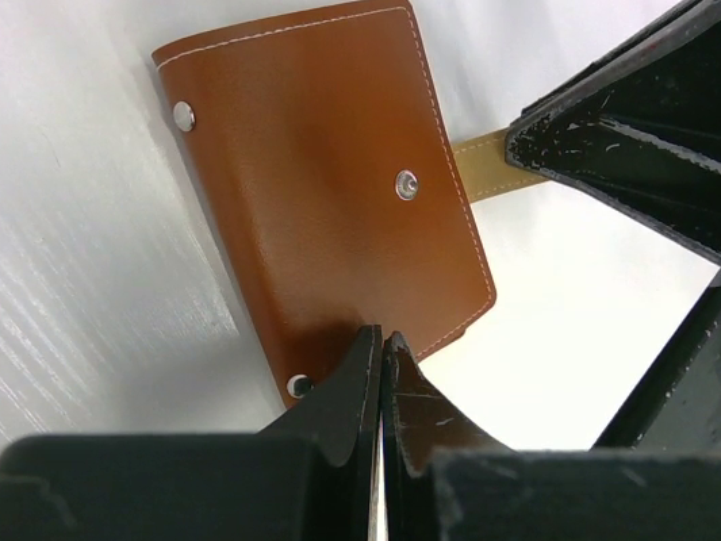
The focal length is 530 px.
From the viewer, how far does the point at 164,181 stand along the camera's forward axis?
0.13m

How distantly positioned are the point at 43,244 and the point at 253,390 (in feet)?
0.20

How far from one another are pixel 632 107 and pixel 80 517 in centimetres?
15.1

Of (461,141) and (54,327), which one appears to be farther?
(461,141)

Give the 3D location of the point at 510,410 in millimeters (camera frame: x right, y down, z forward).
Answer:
(58, 54, 200)

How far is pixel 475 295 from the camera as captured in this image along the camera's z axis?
17.5 cm

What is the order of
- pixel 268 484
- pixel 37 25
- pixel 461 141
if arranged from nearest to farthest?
pixel 268 484 < pixel 37 25 < pixel 461 141

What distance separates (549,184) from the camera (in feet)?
0.70

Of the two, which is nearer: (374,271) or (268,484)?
(268,484)

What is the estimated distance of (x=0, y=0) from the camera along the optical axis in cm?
11.2

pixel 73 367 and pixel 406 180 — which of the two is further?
pixel 406 180

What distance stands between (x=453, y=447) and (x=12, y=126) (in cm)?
10.9

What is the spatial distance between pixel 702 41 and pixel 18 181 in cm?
15.5

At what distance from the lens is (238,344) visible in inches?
5.50

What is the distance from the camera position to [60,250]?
11.7 cm

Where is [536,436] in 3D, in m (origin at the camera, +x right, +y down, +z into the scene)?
(0.071, 0.067, 0.209)

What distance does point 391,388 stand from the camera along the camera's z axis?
0.323ft

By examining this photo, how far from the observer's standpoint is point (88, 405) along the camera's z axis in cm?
12.0

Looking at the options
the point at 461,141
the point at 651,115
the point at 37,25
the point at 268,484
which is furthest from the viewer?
the point at 461,141

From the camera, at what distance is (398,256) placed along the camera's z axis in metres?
0.15

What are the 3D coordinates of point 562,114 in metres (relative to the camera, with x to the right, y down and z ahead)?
(0.059, -0.045, 0.152)

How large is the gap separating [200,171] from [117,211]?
0.02 m

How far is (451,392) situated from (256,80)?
119 mm
